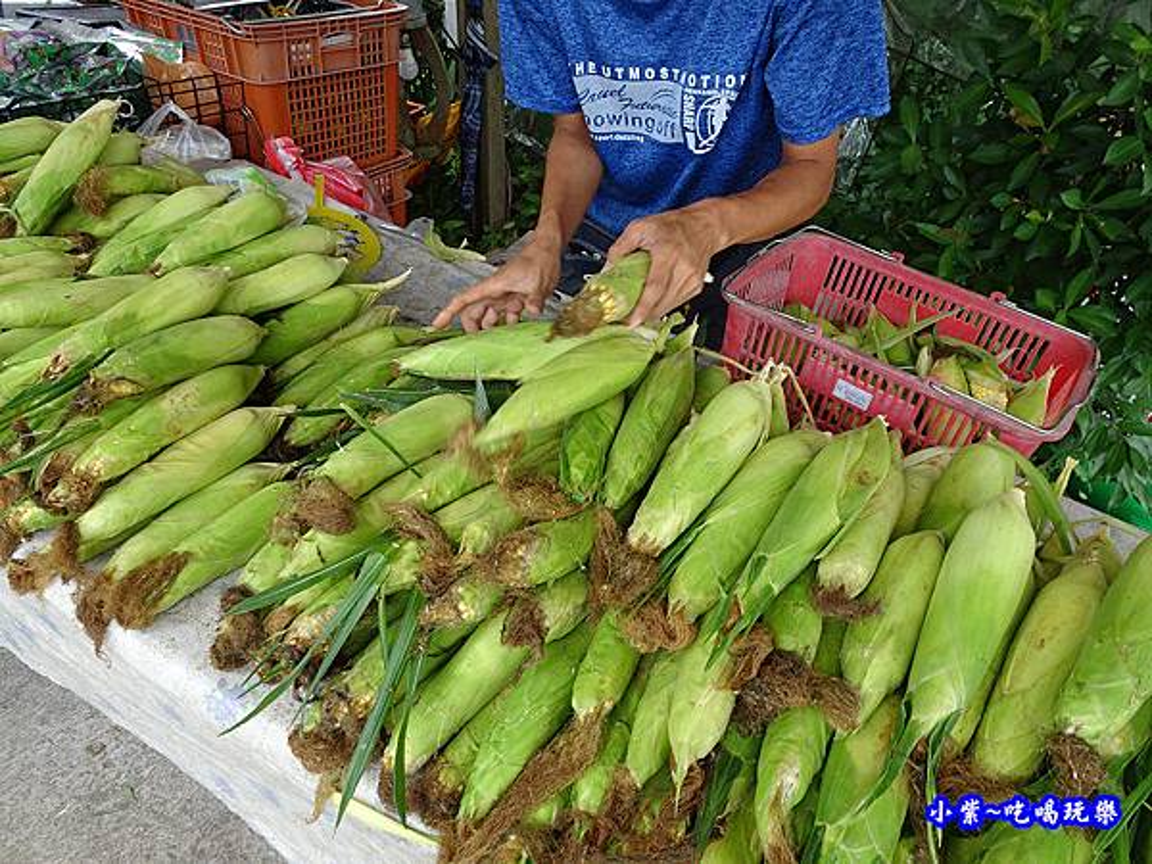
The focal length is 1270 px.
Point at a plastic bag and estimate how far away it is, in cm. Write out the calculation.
Location: (183, 137)
Opposite edges: (141, 125), (231, 152)
Size in pixels = √((231 - 141)² + (152 - 125)²) = 94 px
Physical size ≈ 15.4 cm
Distance = focal length · physical size / size in pixels = 1270 · 15.4 / 94 = 208.1 cm
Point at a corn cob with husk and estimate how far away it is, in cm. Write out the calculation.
Location: (966, 621)
Opposite edges: (878, 793), (1016, 490)
Size in pixels = √((1016 - 878)² + (793 - 490)²) = 333 px
Physical size ≈ 26.2 cm
Distance = focal length · physical size / size in pixels = 1270 · 26.2 / 333 = 99.9 cm
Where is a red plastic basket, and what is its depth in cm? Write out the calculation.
Location: (878, 383)
Opposite edges: (724, 290), (1085, 398)
Size in pixels = √((1085 - 724)² + (398 - 290)²) = 377 px
Physical size ≈ 41.2 cm
Distance = focal length · physical size / size in pixels = 1270 · 41.2 / 377 = 138.8 cm
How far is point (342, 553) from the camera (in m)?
1.128
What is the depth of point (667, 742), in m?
1.035
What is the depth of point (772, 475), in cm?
109.3
